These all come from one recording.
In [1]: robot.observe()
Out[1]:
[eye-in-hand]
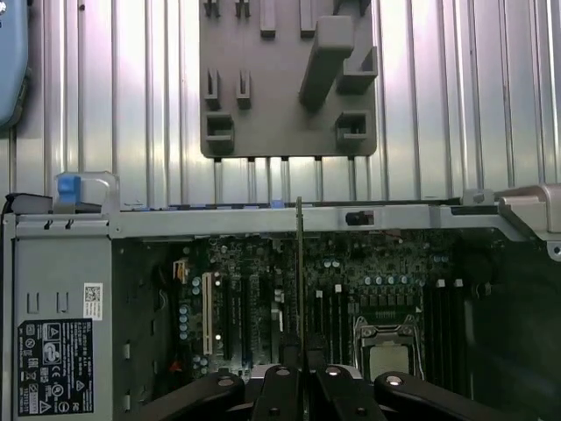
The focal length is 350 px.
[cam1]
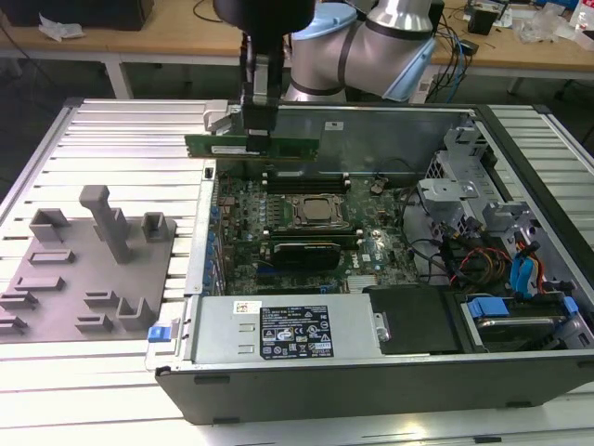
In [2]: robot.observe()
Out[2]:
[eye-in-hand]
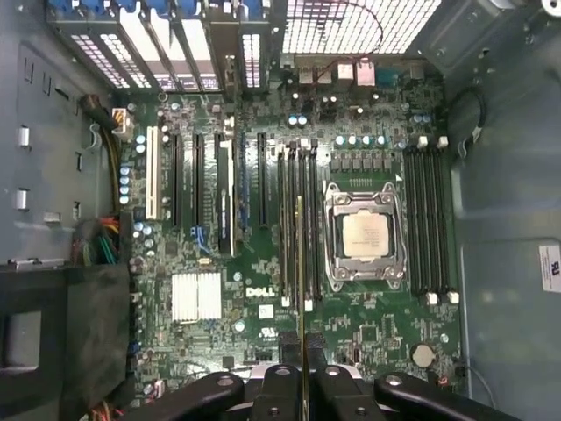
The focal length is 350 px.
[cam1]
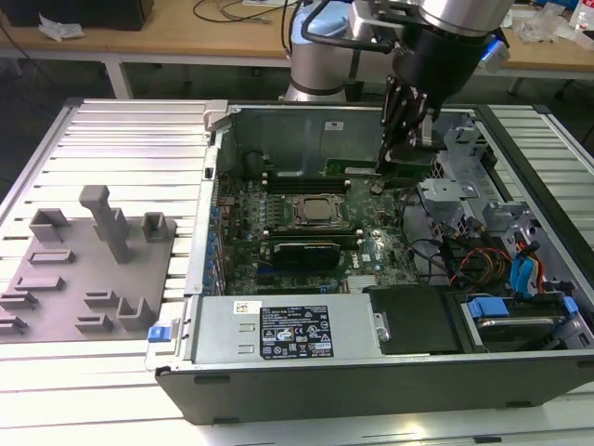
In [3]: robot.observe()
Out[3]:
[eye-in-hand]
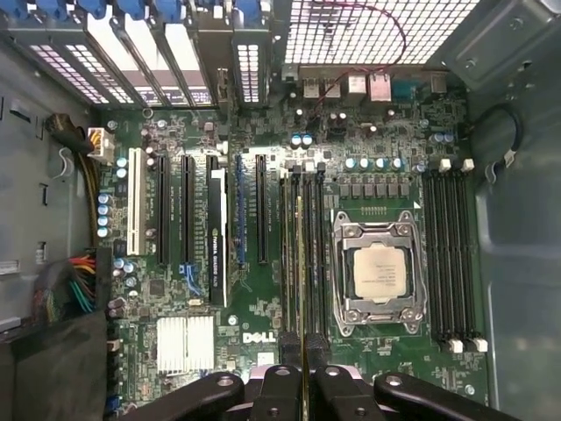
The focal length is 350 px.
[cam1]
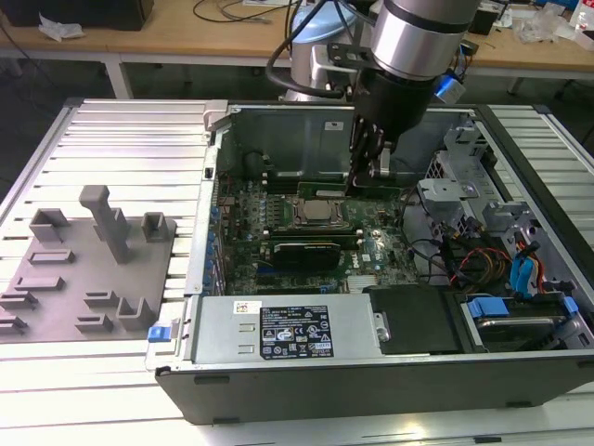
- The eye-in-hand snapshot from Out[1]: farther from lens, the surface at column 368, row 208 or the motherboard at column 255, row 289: the motherboard at column 255, row 289
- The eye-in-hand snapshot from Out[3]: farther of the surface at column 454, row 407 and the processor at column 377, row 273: the processor at column 377, row 273
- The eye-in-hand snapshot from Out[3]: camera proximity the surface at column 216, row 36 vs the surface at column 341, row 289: the surface at column 216, row 36
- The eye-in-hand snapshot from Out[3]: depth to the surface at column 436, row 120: 0.308 m
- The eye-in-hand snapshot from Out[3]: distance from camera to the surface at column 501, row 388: 0.277 m
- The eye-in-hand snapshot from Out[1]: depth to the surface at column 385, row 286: 0.391 m
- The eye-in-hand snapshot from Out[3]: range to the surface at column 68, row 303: 0.236 m
